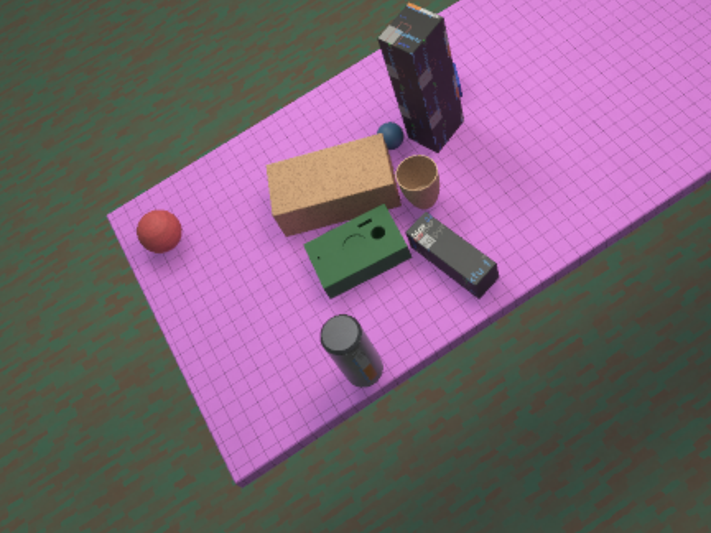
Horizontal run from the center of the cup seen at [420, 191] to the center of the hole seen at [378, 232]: 3.7 in
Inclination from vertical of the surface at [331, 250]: 90°
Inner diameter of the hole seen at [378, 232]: 0.8 in
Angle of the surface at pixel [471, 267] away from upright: 89°
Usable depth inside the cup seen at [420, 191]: 2.6 in
